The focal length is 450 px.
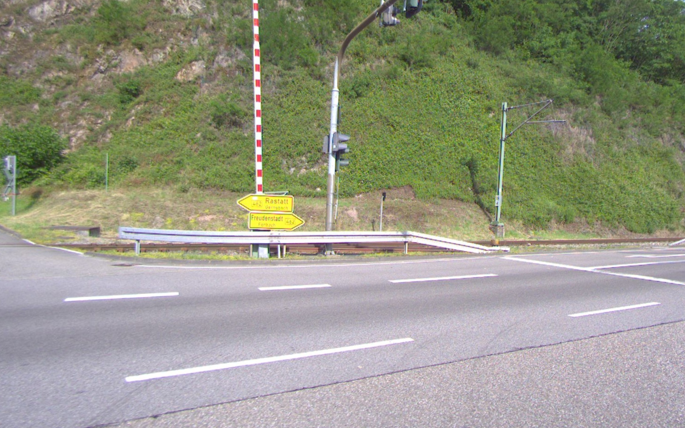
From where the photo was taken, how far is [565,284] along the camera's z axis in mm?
9042

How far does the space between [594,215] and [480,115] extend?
11400 millimetres

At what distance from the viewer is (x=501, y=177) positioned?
31.5 m

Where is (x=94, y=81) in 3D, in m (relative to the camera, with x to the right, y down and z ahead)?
(-18.31, -9.44, 35.10)

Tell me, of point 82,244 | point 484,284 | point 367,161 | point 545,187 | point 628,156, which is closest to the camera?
point 484,284

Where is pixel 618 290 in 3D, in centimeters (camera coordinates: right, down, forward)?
(545, 144, 853)

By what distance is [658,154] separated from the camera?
132ft

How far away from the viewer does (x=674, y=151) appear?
42747 mm

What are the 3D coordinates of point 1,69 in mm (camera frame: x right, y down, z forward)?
(-25828, -10593, 36513)

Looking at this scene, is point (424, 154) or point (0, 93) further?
point (0, 93)

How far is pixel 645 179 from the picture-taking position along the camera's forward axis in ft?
123

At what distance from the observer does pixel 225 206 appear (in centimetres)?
2274

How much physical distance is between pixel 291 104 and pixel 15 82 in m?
21.9

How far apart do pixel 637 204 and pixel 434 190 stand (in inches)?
724

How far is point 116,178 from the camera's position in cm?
2571

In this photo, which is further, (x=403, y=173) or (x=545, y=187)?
(x=545, y=187)

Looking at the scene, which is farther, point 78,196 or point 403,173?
point 403,173

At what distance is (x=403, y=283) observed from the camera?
8950 mm

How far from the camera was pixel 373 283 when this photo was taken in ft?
29.1

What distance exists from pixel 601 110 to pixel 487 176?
64.2ft

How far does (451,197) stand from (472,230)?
3841 mm

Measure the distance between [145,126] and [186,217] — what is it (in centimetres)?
1182

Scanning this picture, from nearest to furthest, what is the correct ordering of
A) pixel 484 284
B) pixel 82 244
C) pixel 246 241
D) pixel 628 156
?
pixel 484 284 < pixel 82 244 < pixel 246 241 < pixel 628 156
